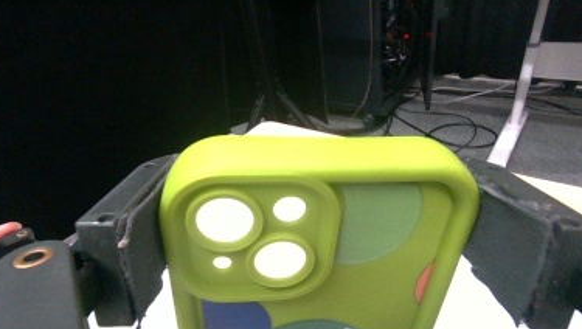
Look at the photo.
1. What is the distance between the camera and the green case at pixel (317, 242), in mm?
79 millimetres
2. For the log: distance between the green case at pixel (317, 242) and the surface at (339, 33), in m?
1.503 metres
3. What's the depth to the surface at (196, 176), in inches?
2.8 inches
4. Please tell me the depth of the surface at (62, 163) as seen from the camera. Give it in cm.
98.3 centimetres
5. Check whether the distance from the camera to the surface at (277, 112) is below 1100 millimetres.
no
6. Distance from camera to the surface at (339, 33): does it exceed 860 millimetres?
yes
